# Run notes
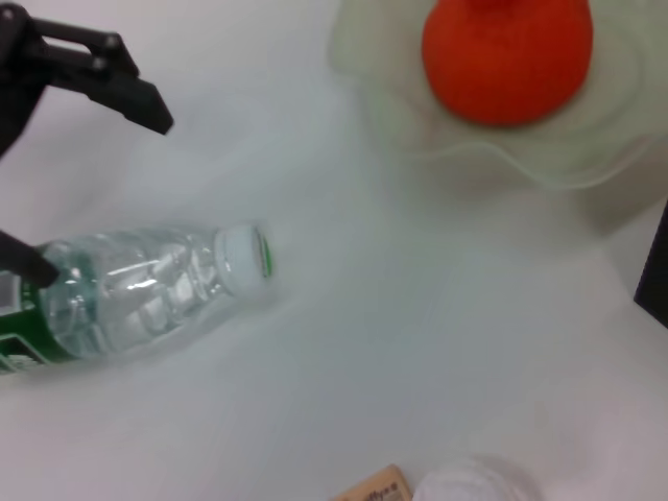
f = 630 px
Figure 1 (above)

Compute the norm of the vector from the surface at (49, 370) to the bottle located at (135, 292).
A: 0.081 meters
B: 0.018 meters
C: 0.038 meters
A

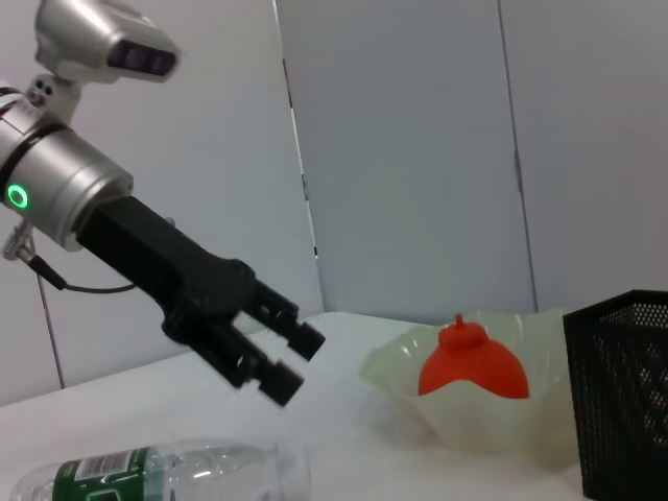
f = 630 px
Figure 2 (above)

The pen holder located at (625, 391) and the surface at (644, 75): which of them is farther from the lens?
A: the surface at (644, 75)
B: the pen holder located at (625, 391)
A

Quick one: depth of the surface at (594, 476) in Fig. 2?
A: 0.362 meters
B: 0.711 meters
A

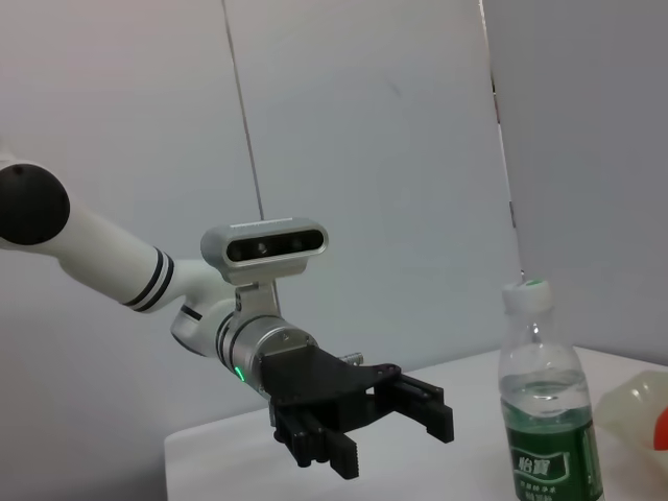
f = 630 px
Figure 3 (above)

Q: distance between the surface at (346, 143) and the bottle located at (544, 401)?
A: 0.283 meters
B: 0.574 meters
B

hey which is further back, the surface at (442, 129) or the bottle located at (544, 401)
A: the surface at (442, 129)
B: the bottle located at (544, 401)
A

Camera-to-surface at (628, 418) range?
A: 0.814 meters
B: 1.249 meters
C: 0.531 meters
C

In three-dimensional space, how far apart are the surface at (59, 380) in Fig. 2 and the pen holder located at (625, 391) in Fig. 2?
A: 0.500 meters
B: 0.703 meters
B

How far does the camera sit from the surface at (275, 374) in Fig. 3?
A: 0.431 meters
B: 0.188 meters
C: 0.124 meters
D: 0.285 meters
A

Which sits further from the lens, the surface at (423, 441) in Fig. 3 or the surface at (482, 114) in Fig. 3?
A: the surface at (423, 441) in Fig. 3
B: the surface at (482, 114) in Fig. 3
B

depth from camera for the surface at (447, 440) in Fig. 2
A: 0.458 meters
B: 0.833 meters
A

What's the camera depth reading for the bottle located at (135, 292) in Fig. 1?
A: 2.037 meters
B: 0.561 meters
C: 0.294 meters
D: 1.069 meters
C

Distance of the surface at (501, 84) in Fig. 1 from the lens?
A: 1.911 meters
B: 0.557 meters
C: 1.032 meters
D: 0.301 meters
D

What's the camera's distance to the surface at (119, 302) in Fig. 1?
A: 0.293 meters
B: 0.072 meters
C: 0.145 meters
A

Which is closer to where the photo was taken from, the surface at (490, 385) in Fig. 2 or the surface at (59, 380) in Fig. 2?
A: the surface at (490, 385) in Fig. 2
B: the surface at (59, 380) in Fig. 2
A

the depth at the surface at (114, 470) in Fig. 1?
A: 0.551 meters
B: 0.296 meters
B

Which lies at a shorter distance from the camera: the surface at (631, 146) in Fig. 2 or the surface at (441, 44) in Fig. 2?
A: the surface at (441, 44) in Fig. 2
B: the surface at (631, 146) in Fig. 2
B

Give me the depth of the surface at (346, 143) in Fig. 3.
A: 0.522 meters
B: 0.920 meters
B

